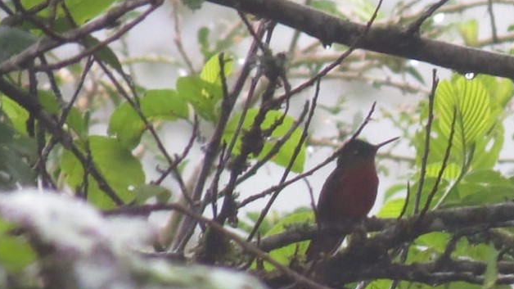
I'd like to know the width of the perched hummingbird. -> Approx. 3.8 cm.
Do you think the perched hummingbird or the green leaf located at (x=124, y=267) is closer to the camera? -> The green leaf.
